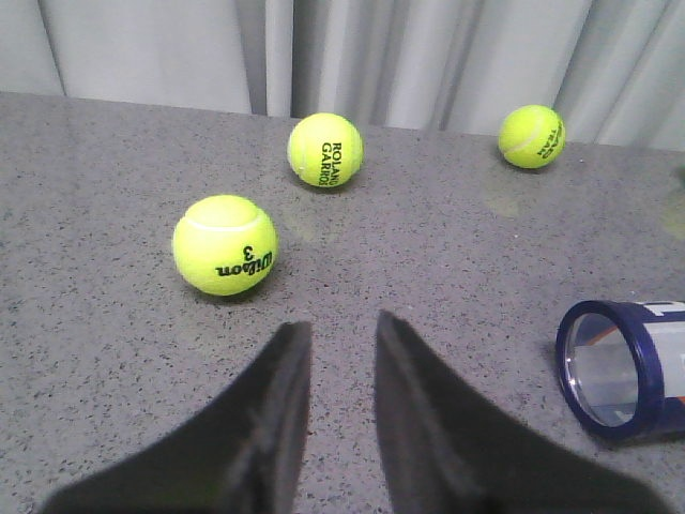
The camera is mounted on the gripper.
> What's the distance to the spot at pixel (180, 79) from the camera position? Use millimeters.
Depth: 569 mm.
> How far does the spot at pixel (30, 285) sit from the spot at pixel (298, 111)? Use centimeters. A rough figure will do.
It comes to 35 cm.
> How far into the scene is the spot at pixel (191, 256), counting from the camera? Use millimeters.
Close to 332 mm.
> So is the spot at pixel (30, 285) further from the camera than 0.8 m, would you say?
No.
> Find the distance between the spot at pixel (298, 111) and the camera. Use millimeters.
616 mm or so.
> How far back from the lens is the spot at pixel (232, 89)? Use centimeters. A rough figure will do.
58 cm or so.
